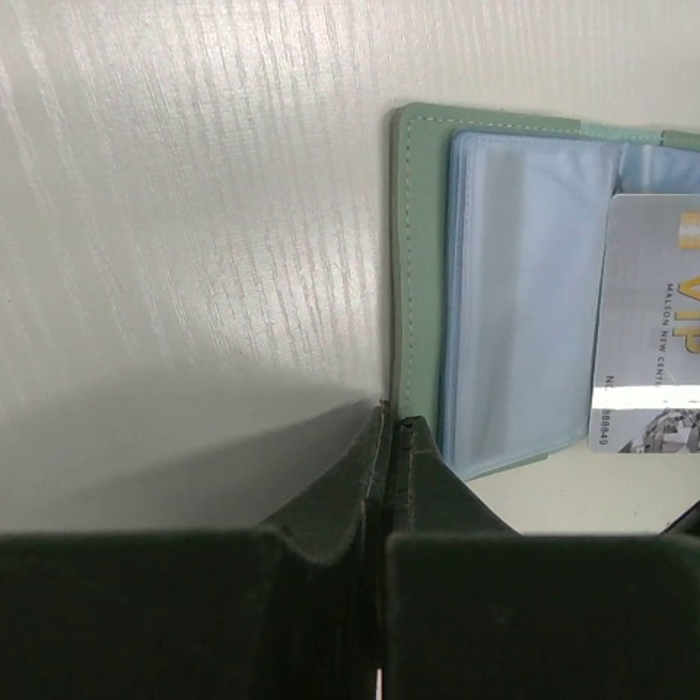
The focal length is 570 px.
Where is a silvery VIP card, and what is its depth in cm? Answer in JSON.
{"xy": [689, 255], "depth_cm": 17.8}
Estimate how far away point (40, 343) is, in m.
0.102
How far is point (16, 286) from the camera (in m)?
0.098
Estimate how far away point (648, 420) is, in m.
0.196
